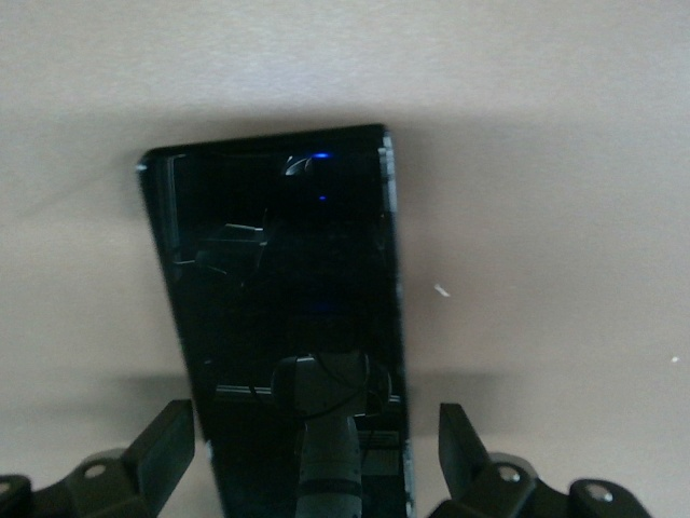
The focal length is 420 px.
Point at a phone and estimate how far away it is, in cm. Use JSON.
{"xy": [274, 227], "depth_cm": 12.1}
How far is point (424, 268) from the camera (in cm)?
14.0
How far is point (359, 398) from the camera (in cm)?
13.9
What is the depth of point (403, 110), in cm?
12.3
